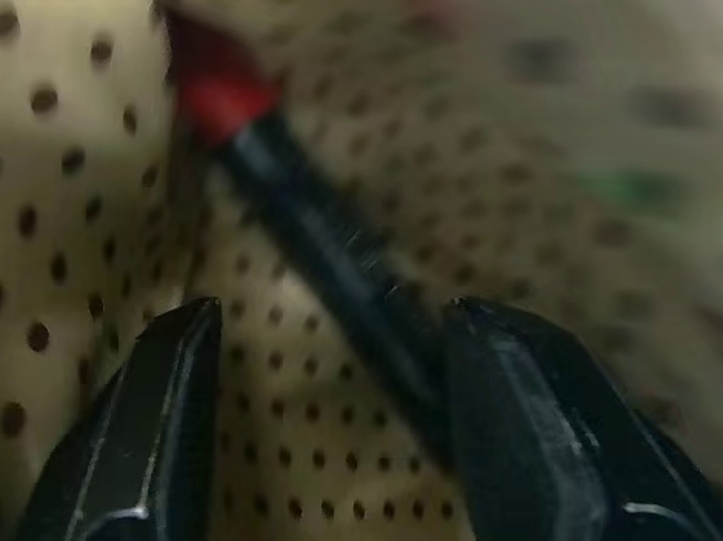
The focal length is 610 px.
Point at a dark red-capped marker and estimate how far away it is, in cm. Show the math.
Pixel: (229, 103)
Endpoints: (287, 254), (351, 207)
Span in pixels = sqrt((351 - 287)**2 + (254 - 207)**2) = 79 px
True span ~ 1.5 cm
Distance = focal length * true span / span in pixels = 610 * 1.5 / 79 = 11.6 cm
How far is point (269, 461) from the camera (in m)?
0.120
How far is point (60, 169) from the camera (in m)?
0.077
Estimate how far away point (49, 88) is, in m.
0.073
